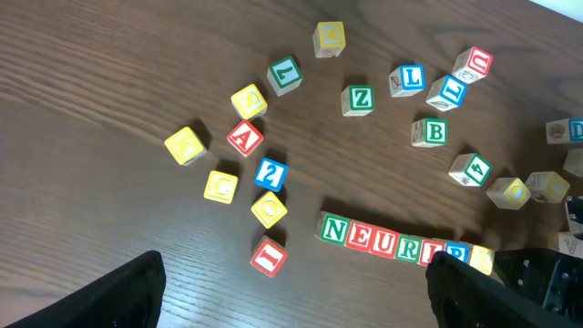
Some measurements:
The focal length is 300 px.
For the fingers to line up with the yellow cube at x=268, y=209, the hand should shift 2.7 cm left.
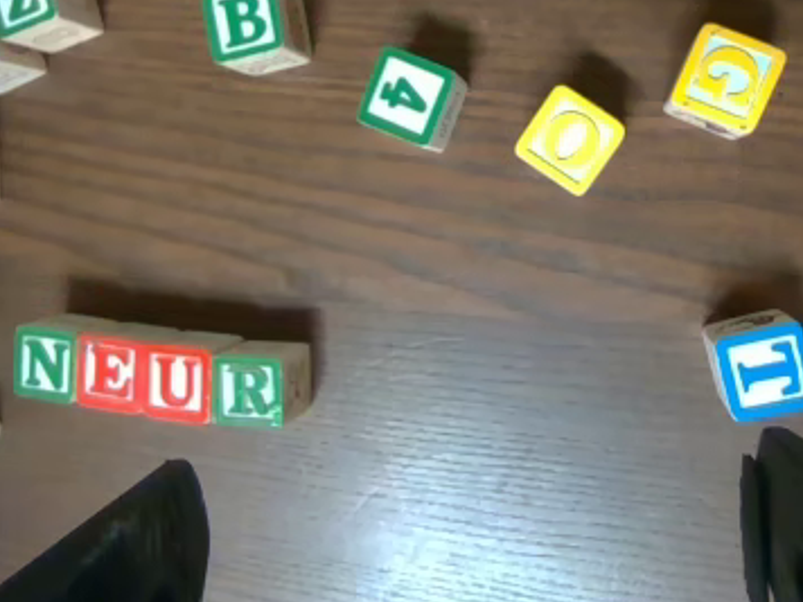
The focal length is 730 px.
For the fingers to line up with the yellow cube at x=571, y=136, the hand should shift 3.9 cm right.
